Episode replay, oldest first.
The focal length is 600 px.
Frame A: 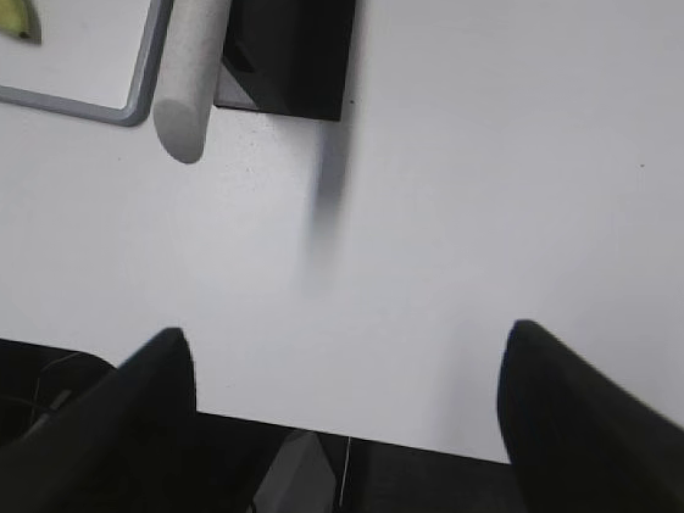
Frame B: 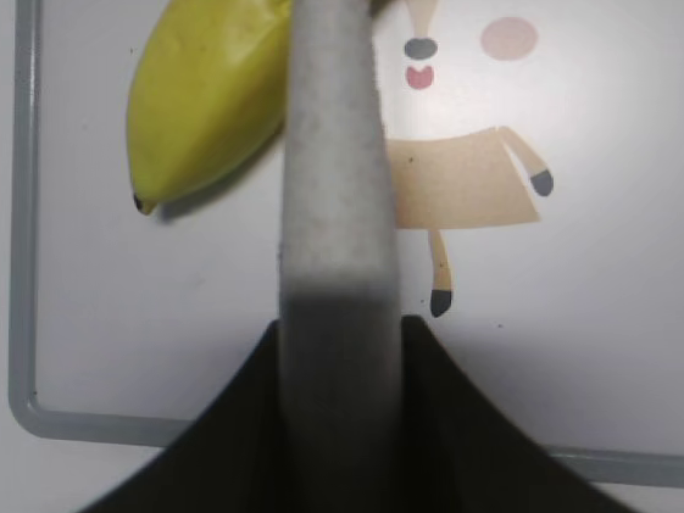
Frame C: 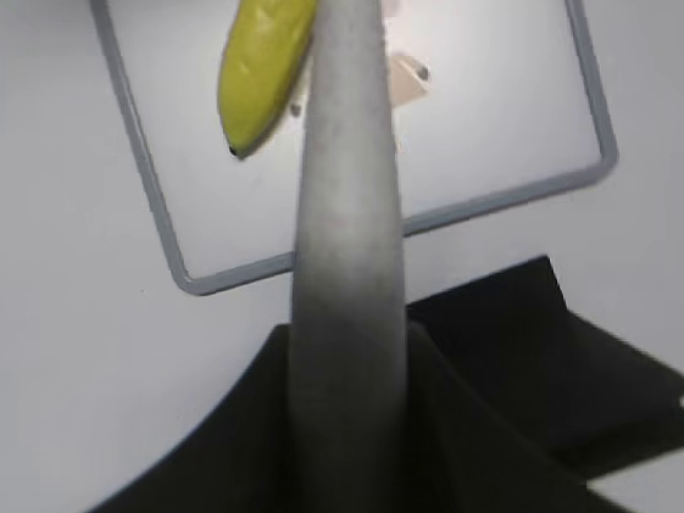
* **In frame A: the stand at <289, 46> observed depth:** 33 cm
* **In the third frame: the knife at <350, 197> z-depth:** 9 cm
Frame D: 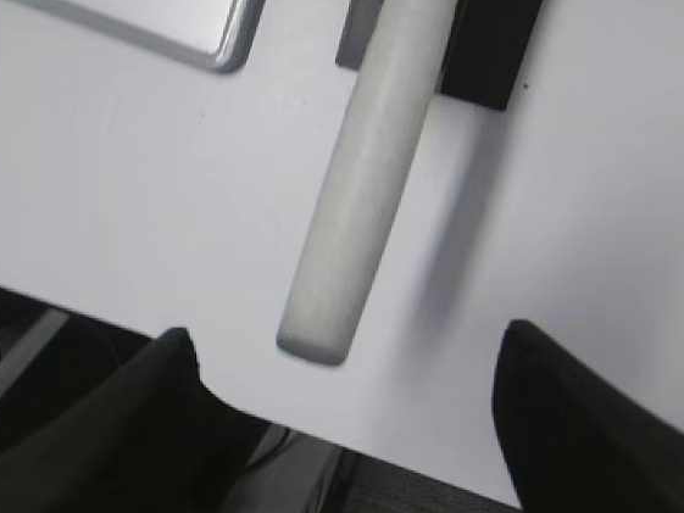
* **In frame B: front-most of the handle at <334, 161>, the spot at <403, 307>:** The handle at <334, 161>
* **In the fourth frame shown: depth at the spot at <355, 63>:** 27 cm
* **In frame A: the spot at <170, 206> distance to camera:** 37 cm
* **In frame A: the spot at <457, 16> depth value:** 36 cm
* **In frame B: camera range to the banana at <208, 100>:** 12 cm
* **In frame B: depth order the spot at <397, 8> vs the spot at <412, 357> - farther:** The spot at <397, 8>
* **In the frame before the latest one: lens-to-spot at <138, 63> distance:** 29 cm
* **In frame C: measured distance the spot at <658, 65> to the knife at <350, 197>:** 25 cm
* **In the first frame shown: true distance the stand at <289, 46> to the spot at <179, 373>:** 26 cm
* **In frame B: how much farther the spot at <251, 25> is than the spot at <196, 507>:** 5 cm
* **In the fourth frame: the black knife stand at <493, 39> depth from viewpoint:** 26 cm
